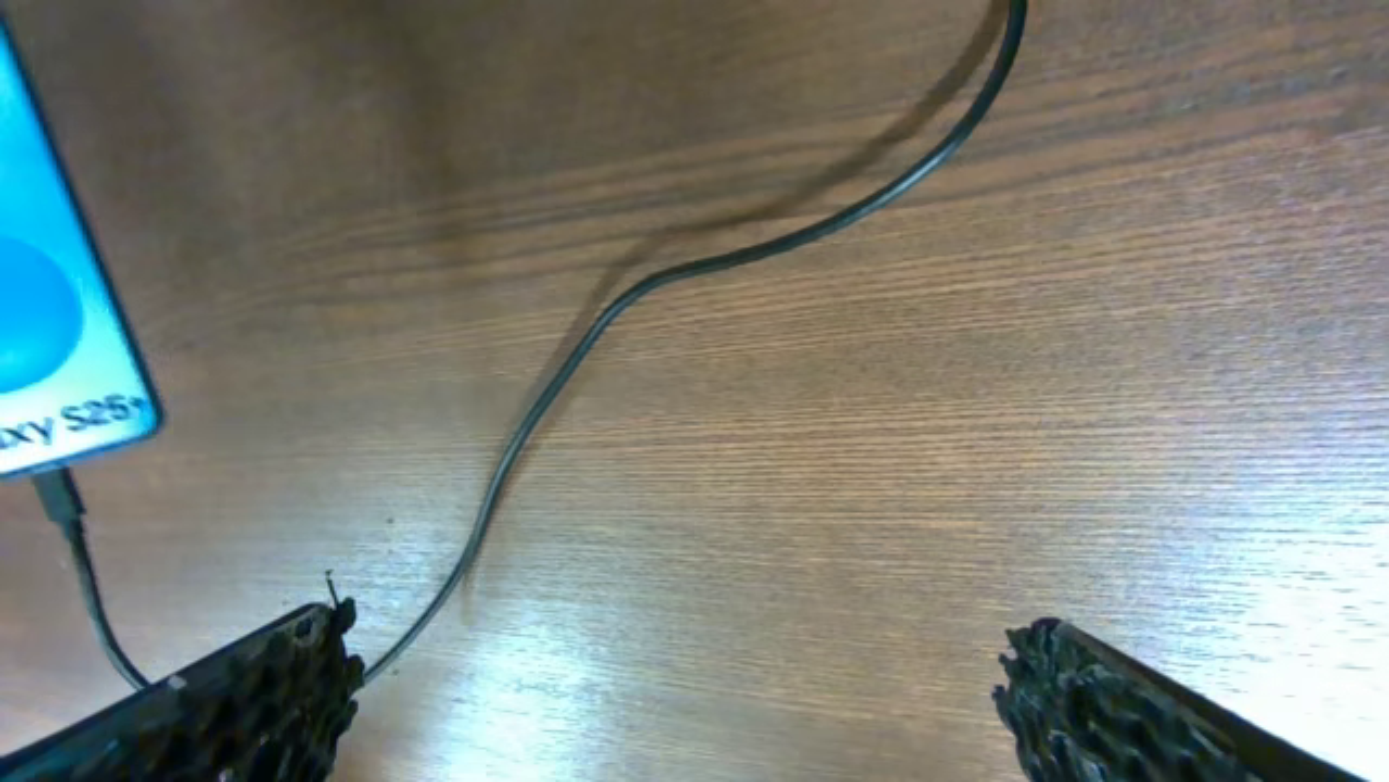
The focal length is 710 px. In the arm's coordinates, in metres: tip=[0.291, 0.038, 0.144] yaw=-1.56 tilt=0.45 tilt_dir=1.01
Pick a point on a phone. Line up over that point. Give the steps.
Phone: at (79, 402)
Where the gripper would land: (866, 413)
Offset right in the image ≈ -0.248 m
Offset up in the image ≈ 0.003 m
Image right, in the arm's axes = (cos(yaw), sin(yaw)) = (cos(-1.56), sin(-1.56)) = (0.011, -1.000)
Image up, in the arm's axes = (-sin(yaw), cos(yaw)) = (1.000, 0.011)
Move = offset right × image right + offset up × image up = -0.248 × (0.011, -1.000) + 0.003 × (1.000, 0.011) = (0.000, 0.248) m
Target = tip + move = (0.291, 0.038) + (0.000, 0.248) = (0.291, 0.286) m
Distance to move = √(0.000² + 0.248²) = 0.248 m
Already lined up (within 0.02 m)? 0.248 ≥ 0.02, so no
